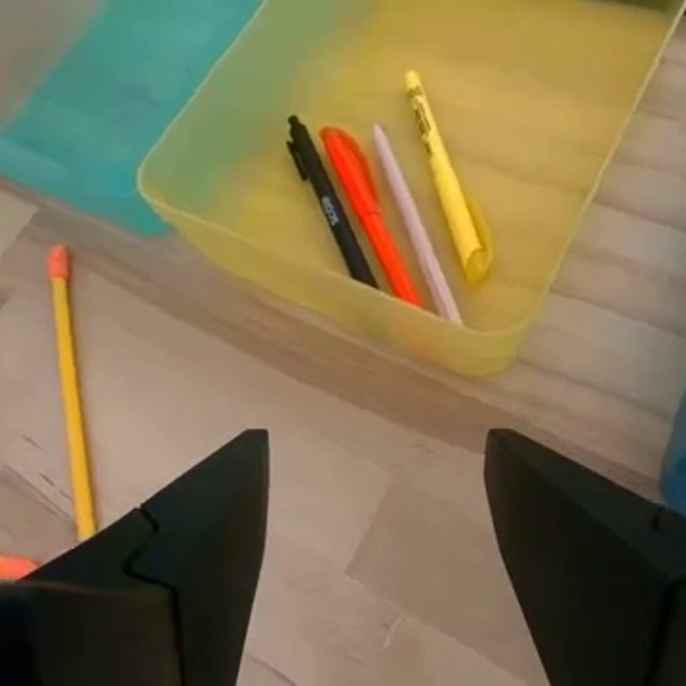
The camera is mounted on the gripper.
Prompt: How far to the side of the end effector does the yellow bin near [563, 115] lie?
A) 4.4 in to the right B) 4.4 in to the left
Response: A) 4.4 in to the right

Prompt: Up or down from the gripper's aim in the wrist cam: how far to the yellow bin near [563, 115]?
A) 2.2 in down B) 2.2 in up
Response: B) 2.2 in up

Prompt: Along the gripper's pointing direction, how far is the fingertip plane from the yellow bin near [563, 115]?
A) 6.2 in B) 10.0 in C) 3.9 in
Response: B) 10.0 in

